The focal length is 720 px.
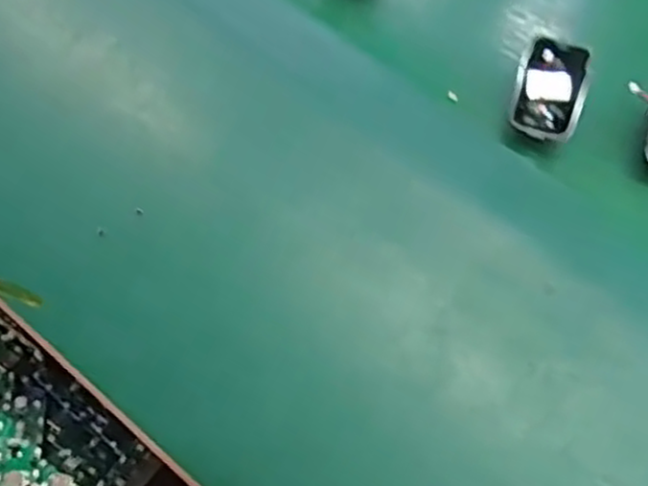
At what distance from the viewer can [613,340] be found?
1.406 feet

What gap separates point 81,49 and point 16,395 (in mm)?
256

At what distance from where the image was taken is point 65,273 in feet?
1.480

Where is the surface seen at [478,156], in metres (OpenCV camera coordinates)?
(0.110, -0.061, 0.513)

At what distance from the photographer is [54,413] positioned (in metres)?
0.526

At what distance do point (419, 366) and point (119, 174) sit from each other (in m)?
0.229

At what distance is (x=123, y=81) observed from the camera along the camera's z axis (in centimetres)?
50.8

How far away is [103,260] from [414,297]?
197mm

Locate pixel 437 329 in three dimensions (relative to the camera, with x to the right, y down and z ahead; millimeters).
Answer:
(71, 54, 446)

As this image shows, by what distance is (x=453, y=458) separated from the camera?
1.381ft

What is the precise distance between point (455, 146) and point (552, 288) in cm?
13.2

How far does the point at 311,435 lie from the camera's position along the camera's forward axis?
0.435m

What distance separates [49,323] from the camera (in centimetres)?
44.0

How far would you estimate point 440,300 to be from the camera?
1.478 ft

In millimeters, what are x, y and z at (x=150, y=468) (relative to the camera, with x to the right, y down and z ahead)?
(-108, 140, 450)

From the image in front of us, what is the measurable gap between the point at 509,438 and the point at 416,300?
99 mm

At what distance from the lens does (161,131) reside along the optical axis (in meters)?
0.490
